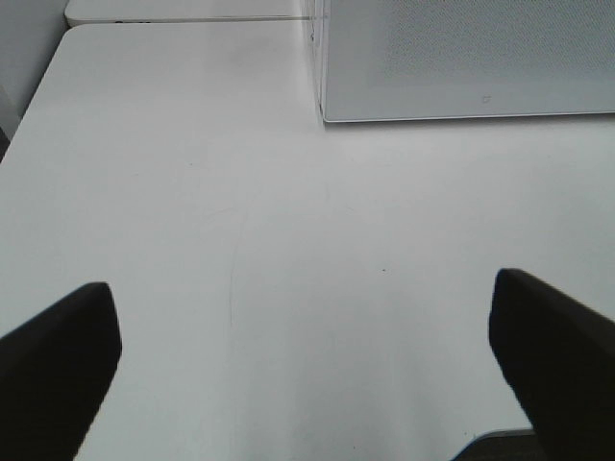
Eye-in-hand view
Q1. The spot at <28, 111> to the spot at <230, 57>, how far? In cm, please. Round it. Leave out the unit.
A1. 25

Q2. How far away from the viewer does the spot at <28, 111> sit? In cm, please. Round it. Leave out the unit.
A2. 56

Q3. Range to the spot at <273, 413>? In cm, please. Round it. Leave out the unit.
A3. 34

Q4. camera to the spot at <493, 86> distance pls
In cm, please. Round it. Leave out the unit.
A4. 51

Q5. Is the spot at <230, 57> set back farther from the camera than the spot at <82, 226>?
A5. yes

